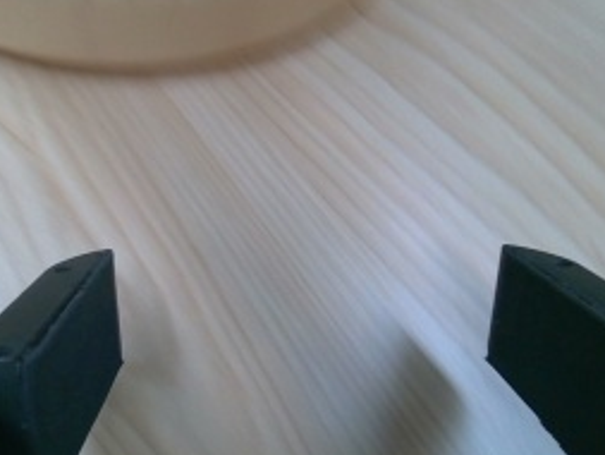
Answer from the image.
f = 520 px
camera to the surface at (484, 75) distance pls
(in cm)
16.2 centimeters, roughly.
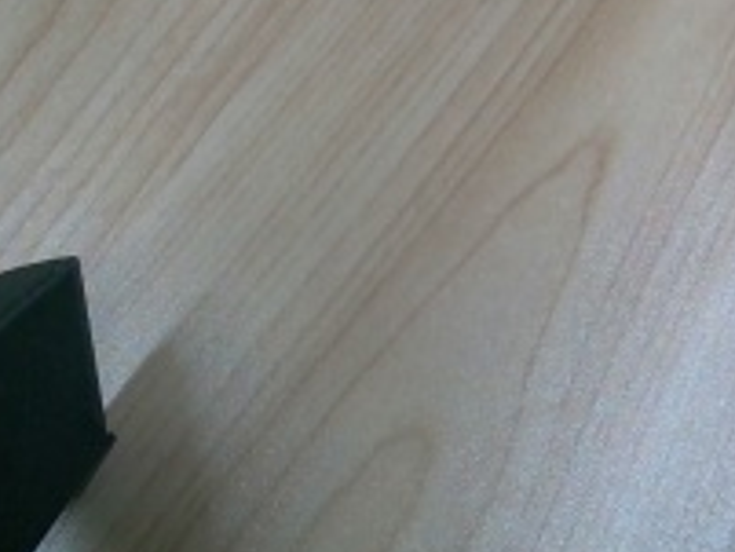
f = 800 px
camera to the surface at (451, 210) distance pls
(in cm)
11.2 centimeters, roughly.
